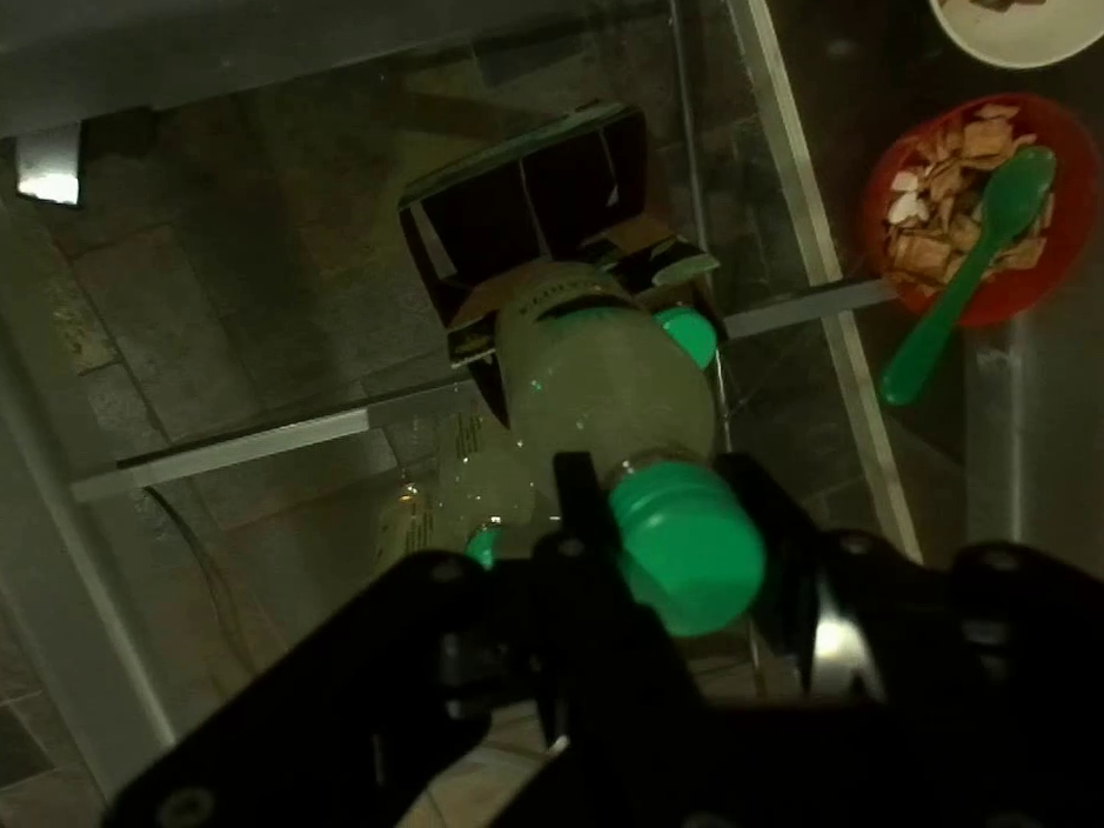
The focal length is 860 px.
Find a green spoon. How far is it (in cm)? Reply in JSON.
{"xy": [1016, 198], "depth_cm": 46.3}
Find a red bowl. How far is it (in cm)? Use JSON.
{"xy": [1072, 216], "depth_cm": 46.4}
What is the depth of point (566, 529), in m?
0.132
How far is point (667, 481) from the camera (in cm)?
14.4
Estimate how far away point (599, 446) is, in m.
0.169
